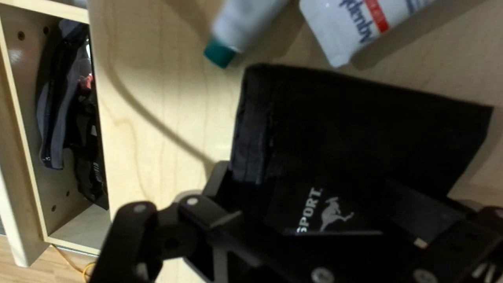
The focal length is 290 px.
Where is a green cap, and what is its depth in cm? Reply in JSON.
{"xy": [219, 53], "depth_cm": 11.4}
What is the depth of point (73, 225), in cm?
43.6
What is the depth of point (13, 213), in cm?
35.4
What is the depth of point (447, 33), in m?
0.111
